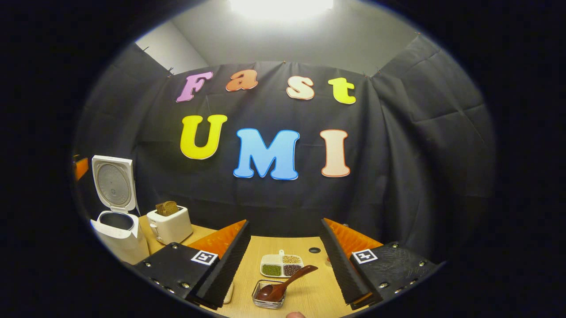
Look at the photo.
**How much deeper does the surface at [320, 58] sit in the image than the surface at [308, 73]? Say it as you would aloud.**
Sixty-one centimetres

**Identify the one closer to the camera: the surface at [269, 92] or the surface at [393, 195].**
The surface at [393, 195]

**Could you work out the distance between the surface at [308, 121] and the surface at [219, 197]? Say it as you would aloud.**
Seventy-three centimetres

**Say the depth of the surface at [223, 224]. Say it as you would aloud.**
Seventy-one centimetres

**What's the camera's distance to the surface at [219, 197]? Say it as you would aloud.**
Seventy-three centimetres

